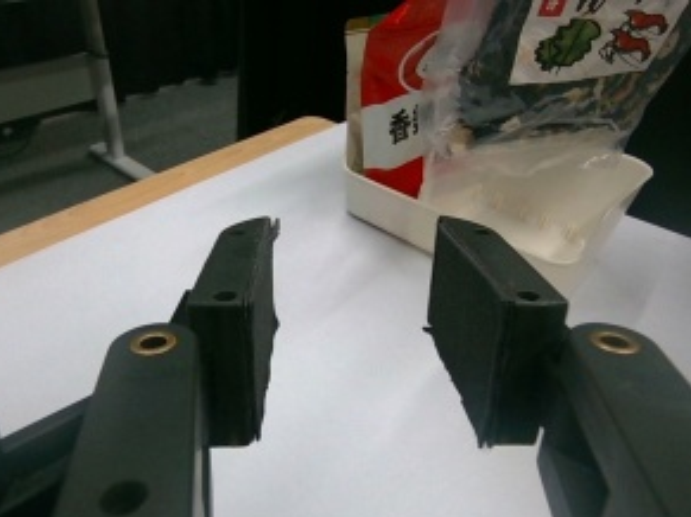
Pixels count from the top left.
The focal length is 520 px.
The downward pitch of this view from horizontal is 36 deg.
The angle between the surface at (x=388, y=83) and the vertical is 6 deg.
